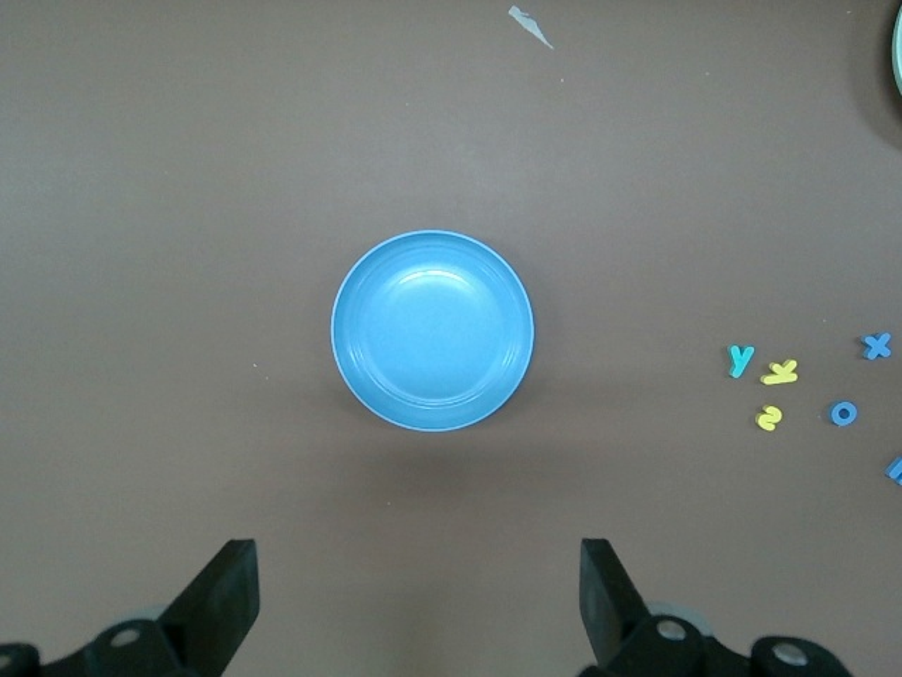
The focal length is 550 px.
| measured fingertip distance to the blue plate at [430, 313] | 39.4 centimeters |
